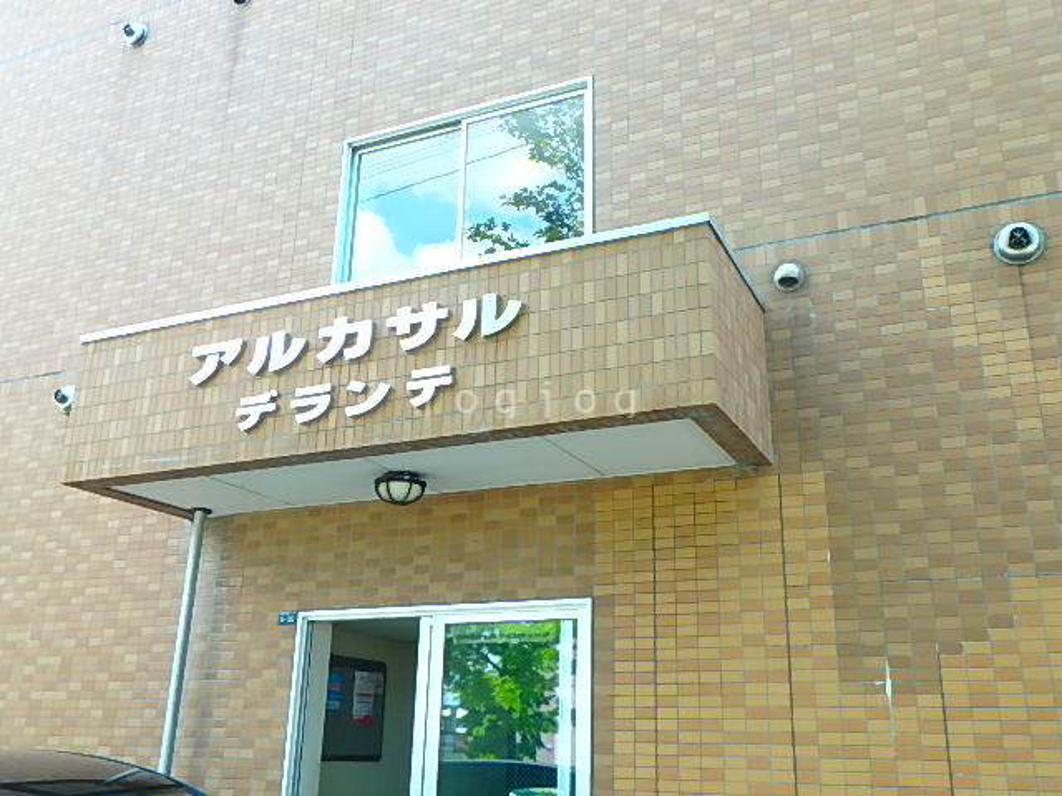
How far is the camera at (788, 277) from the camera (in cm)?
497.9
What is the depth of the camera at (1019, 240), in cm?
456.2
